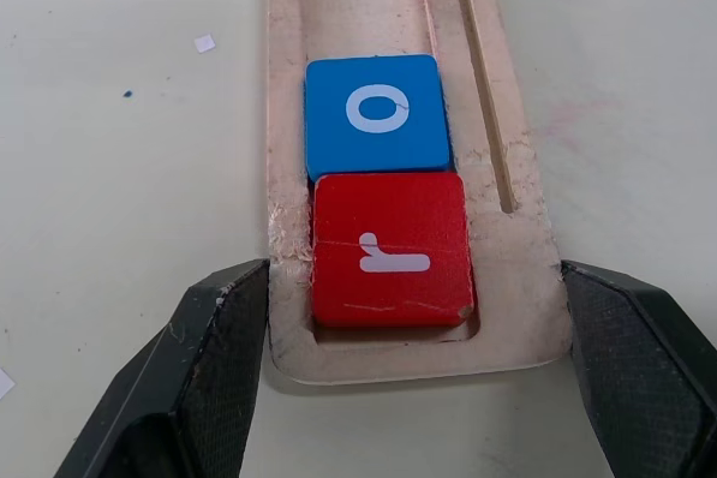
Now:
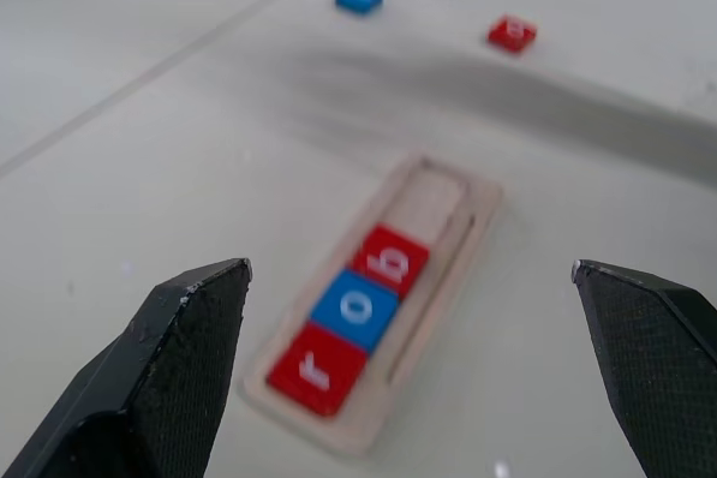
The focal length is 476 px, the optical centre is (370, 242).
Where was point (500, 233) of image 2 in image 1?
out of view
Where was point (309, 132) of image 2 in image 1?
out of view
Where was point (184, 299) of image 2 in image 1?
on the gripper
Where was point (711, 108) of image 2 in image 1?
out of view
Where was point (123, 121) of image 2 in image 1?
out of view
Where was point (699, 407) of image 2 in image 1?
on the gripper
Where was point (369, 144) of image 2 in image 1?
out of view
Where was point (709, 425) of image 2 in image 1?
on the gripper
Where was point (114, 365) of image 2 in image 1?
on the gripper
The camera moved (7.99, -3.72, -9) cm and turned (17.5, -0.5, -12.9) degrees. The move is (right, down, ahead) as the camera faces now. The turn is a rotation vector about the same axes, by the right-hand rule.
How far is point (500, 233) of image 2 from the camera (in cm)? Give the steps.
Match in image 1: out of view, so can't triangulate
Estimated depth ≈ 25.6 cm
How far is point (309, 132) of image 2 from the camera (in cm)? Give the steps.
Match in image 1: out of view, so can't triangulate
Estimated depth ≈ 29.1 cm
